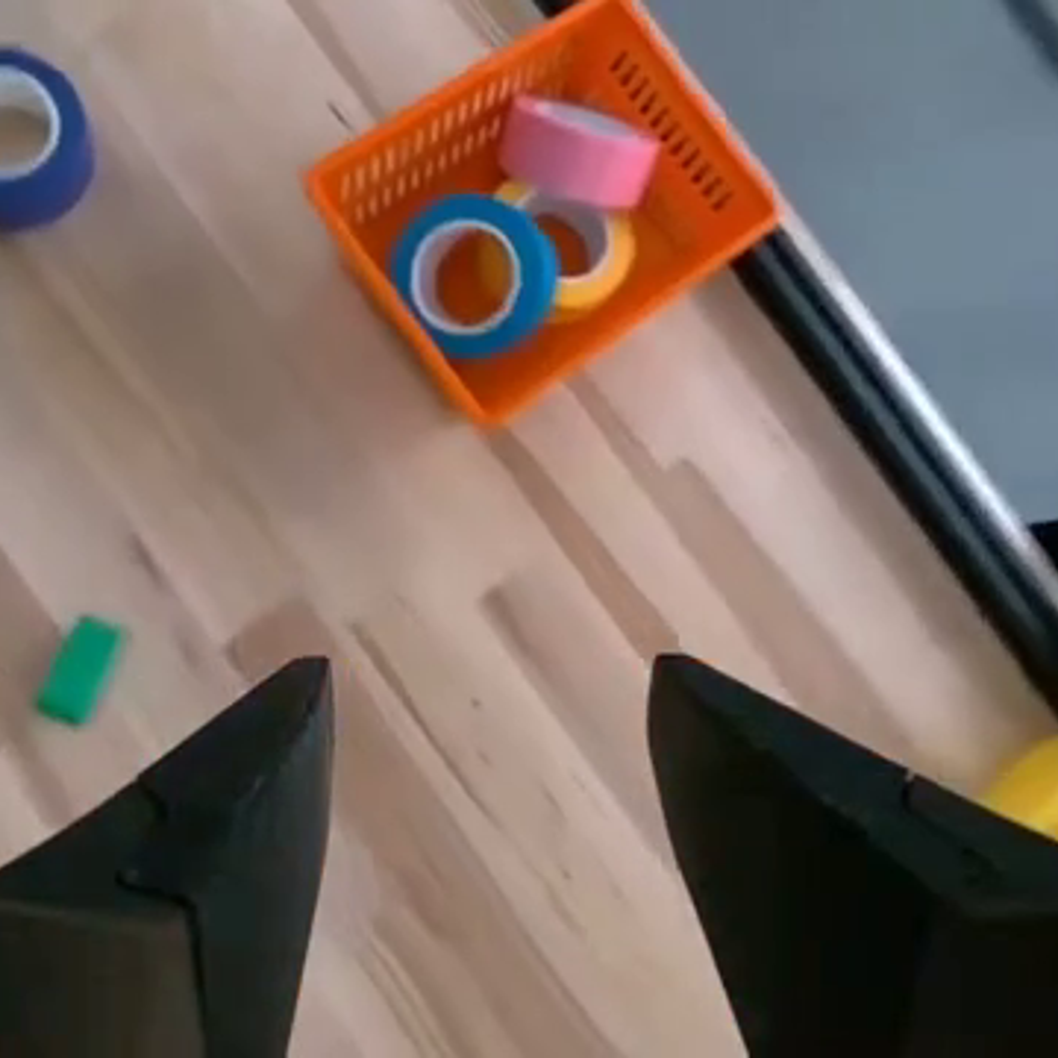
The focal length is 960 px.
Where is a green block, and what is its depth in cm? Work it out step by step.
Pixel: (92, 645)
Edge pixels: (59, 717), (102, 624)
Apparent size = √((102 − 59)² + (717 − 624)²) = 102 px
Physical size ≈ 3.6 cm
Depth = focal length × physical size ÷ apparent size = 960 × 3.6 ÷ 102 = 33.9 cm
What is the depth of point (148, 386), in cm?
37.4
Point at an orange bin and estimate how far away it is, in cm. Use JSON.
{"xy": [595, 60], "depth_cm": 38.7}
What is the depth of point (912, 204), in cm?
144.6
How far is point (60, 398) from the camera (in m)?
0.367
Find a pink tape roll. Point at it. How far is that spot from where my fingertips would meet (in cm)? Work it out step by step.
Where the fingertips would meet: at (507, 693), depth ≈ 10.9 cm
Pink tape roll: at (577, 151), depth ≈ 35.8 cm
Forward = object depth − fingertip depth = 35.8 − 10.9 = 24.9 cm
Right of the fingertips ≈ 5.1 cm
Down from the fingertips ≈ -16.2 cm
Distance = √(forward² + right² + down²) = √(24.9² + 5.1² + (-16.2)²) = 30.1 cm
